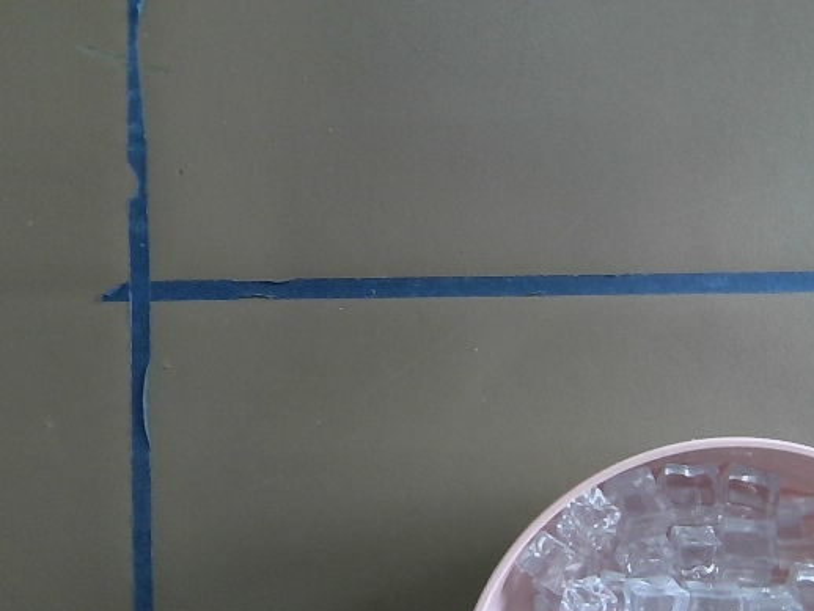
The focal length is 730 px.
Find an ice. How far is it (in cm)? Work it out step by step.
Pixel: (654, 600)
Edge pixels: (626, 607), (685, 607)
Apparent size = 685 - 626 = 59 px
Real size ~ 2.5 cm
Depth = focal length * real size / apparent size = 730 * 2.5 / 59 = 30.9 cm
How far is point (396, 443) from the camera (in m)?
0.357
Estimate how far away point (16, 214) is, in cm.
35.6
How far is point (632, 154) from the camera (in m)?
0.352
